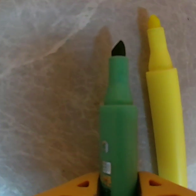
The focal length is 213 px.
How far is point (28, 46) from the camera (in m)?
0.087
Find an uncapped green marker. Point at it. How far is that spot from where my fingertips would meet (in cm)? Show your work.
Where the fingertips would meet: pixel (118, 174), depth ≈ 9.0 cm
Uncapped green marker: pixel (118, 117), depth ≈ 7.7 cm
Forward = object depth - fingertip depth = 7.7 - 9.0 = -1.3 cm
Right of the fingertips ≈ 0.0 cm
Down from the fingertips ≈ -3.1 cm
Total distance = √(forward² + right² + down²) = √((-1.3)² + 0.0² + (-3.1)²) = 3.4 cm
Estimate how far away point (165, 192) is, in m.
0.069
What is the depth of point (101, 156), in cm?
7.8
